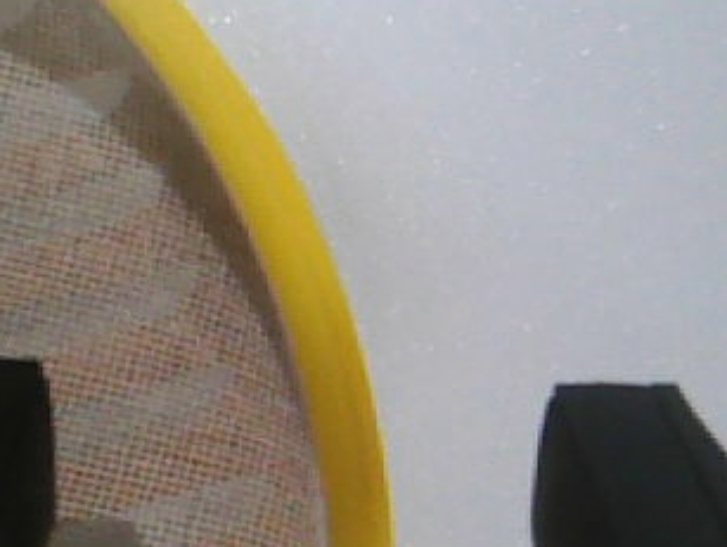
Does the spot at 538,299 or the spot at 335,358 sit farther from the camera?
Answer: The spot at 538,299.
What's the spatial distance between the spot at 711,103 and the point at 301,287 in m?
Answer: Approximately 0.087 meters.
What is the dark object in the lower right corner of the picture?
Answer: It appears to be one of the gripper's black fingers.
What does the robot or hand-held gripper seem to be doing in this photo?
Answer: It seems to be positioning its open fingers around a curved yellow rim, perhaps to grasp it.
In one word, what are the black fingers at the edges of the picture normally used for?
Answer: Gripping
